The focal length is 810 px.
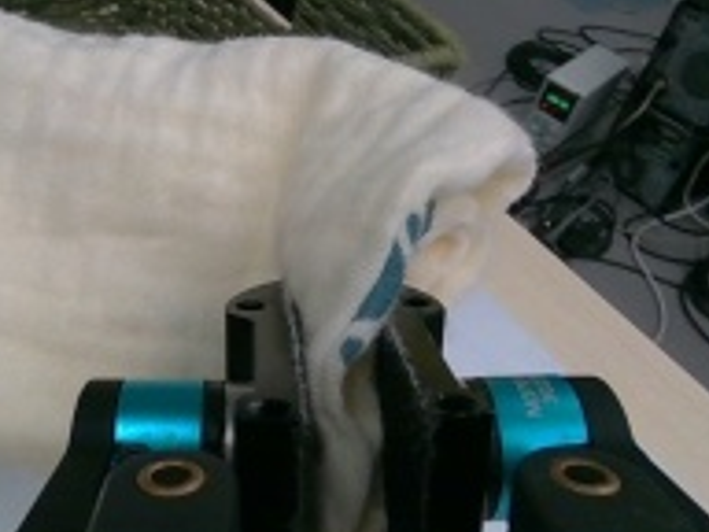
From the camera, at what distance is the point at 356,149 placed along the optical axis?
0.375 feet

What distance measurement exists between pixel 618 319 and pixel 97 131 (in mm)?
342

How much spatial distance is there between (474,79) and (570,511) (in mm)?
1860

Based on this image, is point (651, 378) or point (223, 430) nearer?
point (223, 430)

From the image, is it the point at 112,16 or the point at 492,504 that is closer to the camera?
the point at 492,504

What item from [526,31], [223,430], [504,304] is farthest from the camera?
[526,31]

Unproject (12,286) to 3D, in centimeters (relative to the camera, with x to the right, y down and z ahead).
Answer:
(-5.7, 0.3, 12.8)

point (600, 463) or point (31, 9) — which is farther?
point (31, 9)

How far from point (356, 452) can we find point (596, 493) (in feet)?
0.103

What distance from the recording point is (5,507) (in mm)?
257

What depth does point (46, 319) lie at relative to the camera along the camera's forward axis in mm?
128

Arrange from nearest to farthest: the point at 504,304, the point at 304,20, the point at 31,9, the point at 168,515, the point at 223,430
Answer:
the point at 168,515 → the point at 223,430 → the point at 304,20 → the point at 504,304 → the point at 31,9

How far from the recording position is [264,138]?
0.408ft

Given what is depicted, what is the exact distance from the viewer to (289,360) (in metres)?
0.087

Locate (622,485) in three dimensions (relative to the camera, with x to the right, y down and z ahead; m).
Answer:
(0.022, 0.018, 0.069)

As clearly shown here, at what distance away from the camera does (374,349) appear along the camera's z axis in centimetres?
9.6

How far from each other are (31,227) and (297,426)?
2.93 inches

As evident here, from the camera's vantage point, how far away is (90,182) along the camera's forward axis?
128 millimetres

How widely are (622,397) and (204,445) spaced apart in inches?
12.52

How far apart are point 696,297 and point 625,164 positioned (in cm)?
29.1

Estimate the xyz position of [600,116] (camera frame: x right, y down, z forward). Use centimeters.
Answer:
(45.5, -27.9, 161.4)

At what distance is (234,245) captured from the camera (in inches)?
5.09

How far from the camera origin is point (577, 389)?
0.280ft
